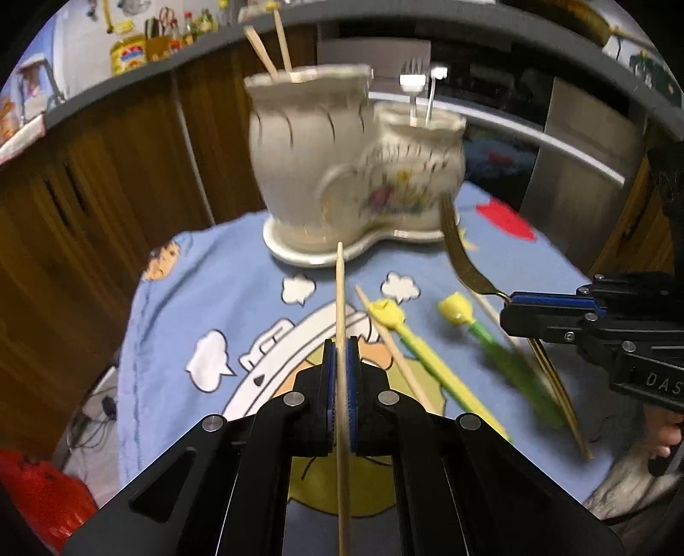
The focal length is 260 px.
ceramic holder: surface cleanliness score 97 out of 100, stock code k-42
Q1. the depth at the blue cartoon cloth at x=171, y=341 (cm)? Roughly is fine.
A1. 17 centimeters

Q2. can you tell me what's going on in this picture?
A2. two black grippers are holding utensils over a blue cartoon-printed cloth in a kitchen, with a pale ceramic utensil holder standing at the back.

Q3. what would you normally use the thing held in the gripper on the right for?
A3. it's normally used for picking up and eating food.

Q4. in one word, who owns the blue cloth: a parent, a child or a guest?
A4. unknown

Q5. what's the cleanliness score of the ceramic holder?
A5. 97 out of 100

